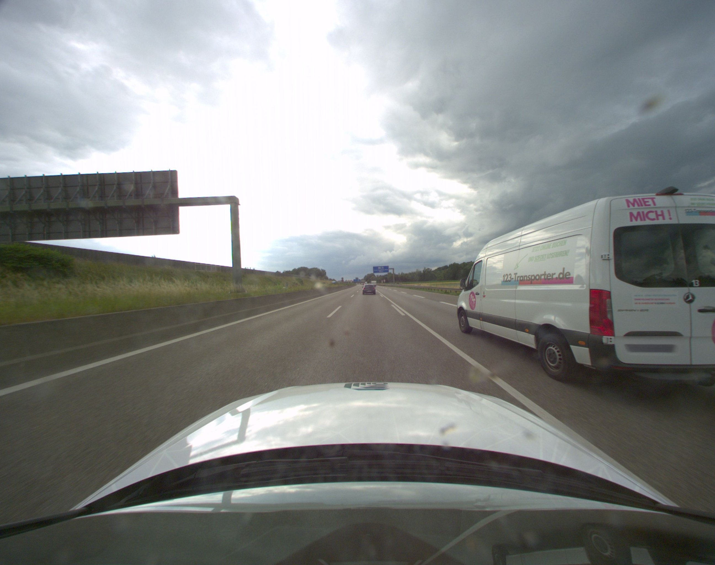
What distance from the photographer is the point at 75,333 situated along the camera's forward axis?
5.71 m

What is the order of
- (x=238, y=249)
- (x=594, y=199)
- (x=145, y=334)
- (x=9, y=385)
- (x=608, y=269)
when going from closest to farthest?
(x=608, y=269)
(x=594, y=199)
(x=9, y=385)
(x=145, y=334)
(x=238, y=249)

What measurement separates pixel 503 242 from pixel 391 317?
6.62 meters

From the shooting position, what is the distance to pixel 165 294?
31.6ft

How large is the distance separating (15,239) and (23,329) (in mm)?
21789

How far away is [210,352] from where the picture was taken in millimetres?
6062

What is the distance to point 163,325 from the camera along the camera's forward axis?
811cm

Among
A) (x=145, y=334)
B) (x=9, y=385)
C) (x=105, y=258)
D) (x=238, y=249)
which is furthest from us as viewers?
(x=105, y=258)

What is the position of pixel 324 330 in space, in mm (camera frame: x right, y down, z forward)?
(-1245, 1603, 8789)

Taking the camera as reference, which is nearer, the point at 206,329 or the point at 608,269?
the point at 608,269

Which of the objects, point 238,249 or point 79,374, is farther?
point 238,249

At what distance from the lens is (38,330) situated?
16.7 ft

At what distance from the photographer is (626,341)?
294 centimetres

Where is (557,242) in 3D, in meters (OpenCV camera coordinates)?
(3.03, -0.60, 4.17)

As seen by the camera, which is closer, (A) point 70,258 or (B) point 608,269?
(B) point 608,269

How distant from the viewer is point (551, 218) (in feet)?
14.5

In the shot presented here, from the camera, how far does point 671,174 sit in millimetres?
2711

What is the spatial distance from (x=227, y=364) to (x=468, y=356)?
474 centimetres

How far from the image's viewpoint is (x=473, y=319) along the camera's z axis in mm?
7228

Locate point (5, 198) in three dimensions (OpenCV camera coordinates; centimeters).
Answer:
(-2351, -538, 1763)

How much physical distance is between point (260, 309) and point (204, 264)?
5798 cm

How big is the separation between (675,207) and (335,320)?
387 inches

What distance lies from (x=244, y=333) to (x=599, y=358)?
8.44 meters
